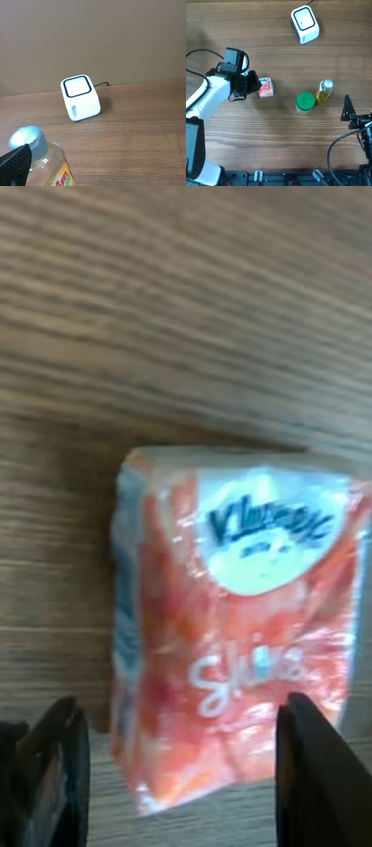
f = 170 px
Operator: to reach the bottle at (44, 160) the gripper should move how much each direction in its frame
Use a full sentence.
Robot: The TCP reaches the bottle at (44, 160) after a tool-frame translation of 2.7 inches to the left, 2.4 inches down and 2.1 inches forward.
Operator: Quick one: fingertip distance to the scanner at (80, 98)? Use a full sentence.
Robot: The distance separating the scanner at (80, 98) from the fingertips is 14.4 inches.
